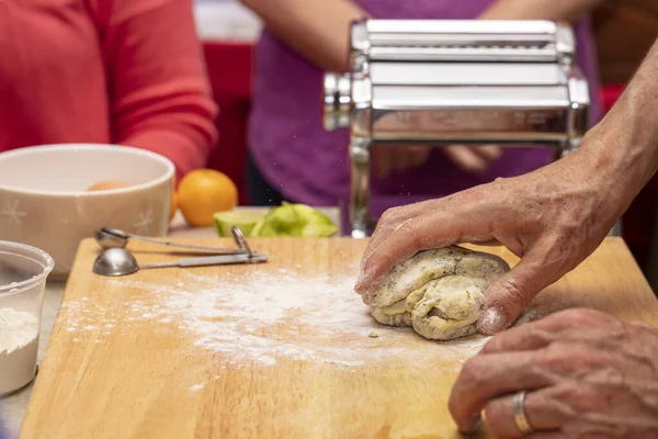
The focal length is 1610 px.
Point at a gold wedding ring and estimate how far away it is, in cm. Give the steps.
Location: (521, 414)
Endpoints: (517, 393), (525, 434)
Size in pixels = sqrt((525 - 517)^2 + (434 - 393)^2) = 42 px
Real size: about 2.3 cm
Distance from the camera = focal length * real size / size in pixels = 1610 * 2.3 / 42 = 88.2 cm
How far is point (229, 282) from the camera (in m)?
1.140
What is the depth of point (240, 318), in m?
1.079
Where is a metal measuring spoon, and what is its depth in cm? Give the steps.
Location: (131, 266)
Endpoints: (93, 263), (267, 259)
Size in pixels = sqrt((267 - 93)^2 + (263 - 259)^2) = 174 px
Real size: about 12.3 cm
Distance from the camera = focal length * real size / size in pixels = 1610 * 12.3 / 174 = 113.8 cm
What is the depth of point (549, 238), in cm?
105.9
